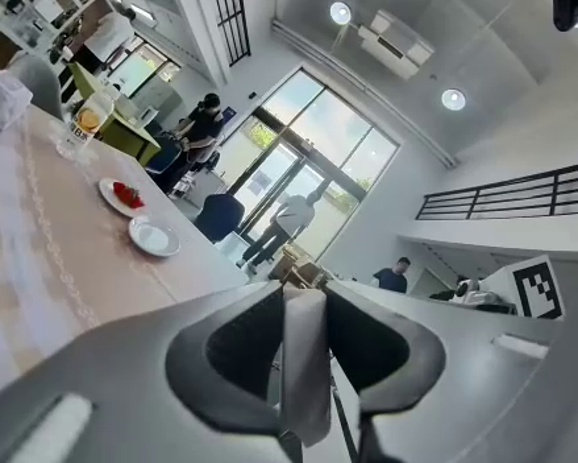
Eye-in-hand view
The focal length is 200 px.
From the camera, how far is the strawberry near (x=125, y=194) in meters? Write 'not visible' for anything that's not in the picture. Answer: ~0.42 metres.
